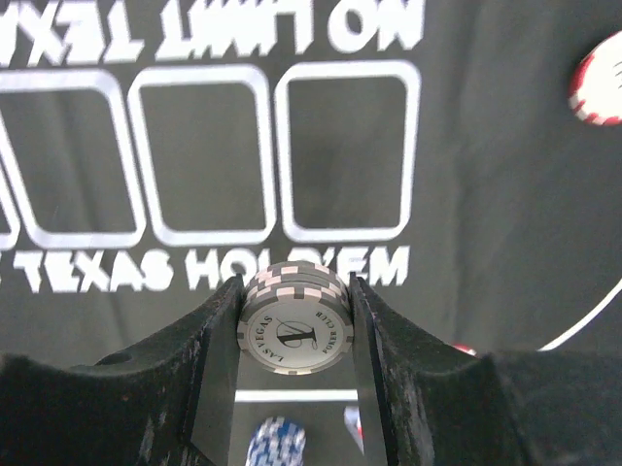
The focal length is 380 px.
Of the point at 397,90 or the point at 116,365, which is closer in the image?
the point at 116,365

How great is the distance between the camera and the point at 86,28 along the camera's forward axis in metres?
0.19

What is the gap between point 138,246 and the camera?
0.23m

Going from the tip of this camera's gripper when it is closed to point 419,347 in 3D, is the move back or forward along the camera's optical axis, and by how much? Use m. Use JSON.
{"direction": "back", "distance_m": 0.069}

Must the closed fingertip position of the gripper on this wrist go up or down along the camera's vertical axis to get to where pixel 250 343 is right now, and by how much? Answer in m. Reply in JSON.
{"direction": "down", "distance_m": 0.019}

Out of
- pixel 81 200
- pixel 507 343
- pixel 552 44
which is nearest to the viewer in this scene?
pixel 552 44

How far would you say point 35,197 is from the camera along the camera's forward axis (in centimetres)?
22.4

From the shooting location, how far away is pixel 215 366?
0.306ft

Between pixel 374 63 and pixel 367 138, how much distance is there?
38 millimetres

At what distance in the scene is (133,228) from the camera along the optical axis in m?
0.23

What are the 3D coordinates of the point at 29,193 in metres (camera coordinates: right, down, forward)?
(-0.168, -0.024, 0.223)

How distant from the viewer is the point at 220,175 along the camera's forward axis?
0.22 metres

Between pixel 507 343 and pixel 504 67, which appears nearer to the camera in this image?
pixel 504 67

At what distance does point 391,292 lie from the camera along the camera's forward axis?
0.801 feet

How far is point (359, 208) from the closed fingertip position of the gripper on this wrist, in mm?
88

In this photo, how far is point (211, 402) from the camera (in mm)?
91

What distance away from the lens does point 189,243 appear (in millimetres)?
234

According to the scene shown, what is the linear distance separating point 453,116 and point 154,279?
20.3cm

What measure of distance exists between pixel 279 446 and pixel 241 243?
147 millimetres

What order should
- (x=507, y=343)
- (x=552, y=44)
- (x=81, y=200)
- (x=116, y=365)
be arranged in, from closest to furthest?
(x=116, y=365) → (x=552, y=44) → (x=81, y=200) → (x=507, y=343)

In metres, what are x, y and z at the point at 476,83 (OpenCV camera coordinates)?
(0.084, -0.079, 0.196)

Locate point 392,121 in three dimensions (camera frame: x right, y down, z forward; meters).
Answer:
(0.042, -0.061, 0.204)

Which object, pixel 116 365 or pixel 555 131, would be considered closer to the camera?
pixel 116 365

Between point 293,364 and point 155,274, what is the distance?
0.14m

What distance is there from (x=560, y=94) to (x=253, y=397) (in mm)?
273

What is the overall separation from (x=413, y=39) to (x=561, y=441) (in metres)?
0.20

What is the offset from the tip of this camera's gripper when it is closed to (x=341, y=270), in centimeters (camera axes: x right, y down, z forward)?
(2.4, 0.2, 9.0)
